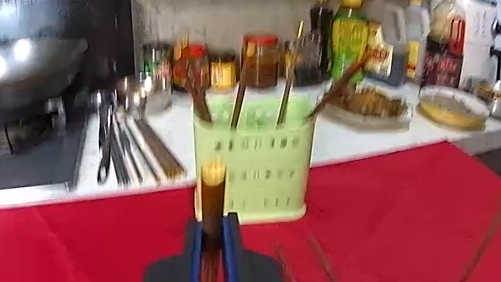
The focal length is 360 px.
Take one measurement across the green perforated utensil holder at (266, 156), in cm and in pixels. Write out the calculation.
True span ≈ 15.4 cm
Edge pixels: (253, 100), (255, 222)
Span in the image = √((255 − 253)² + (222 − 100)²) = 122 px
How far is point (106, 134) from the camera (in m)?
0.668
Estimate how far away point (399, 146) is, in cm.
60.0
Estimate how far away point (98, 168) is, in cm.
56.5
